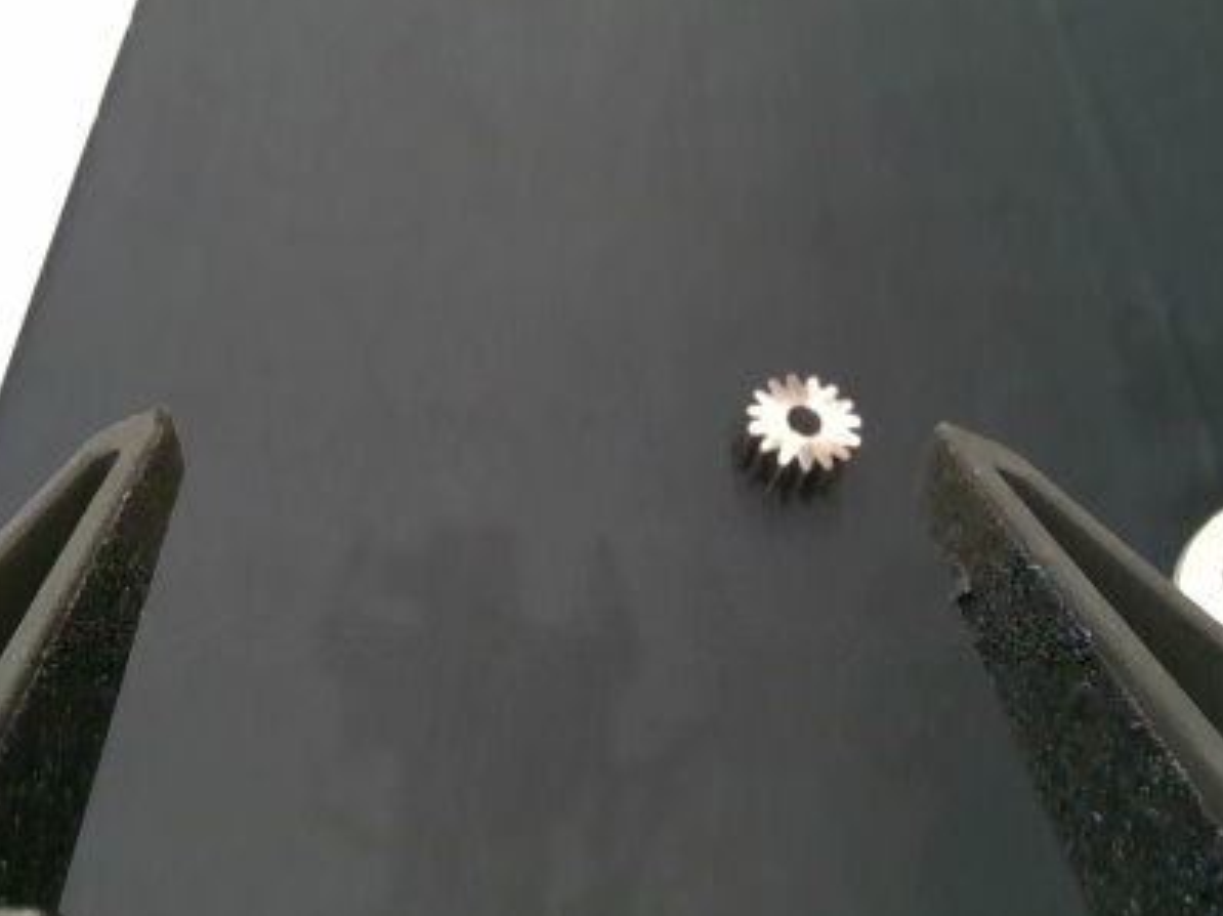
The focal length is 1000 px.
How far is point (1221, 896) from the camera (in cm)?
7.4
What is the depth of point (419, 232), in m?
0.54
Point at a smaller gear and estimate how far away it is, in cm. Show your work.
Pixel: (806, 422)
Opposite edges: (790, 488), (814, 377)
Size in pixels = √((814 − 790)² + (488 − 377)²) = 114 px
Physical size ≈ 5.3 cm
Depth = focal length × physical size / size in pixels = 1000 × 5.3 / 114 = 46.5 cm
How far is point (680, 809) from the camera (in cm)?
38.9
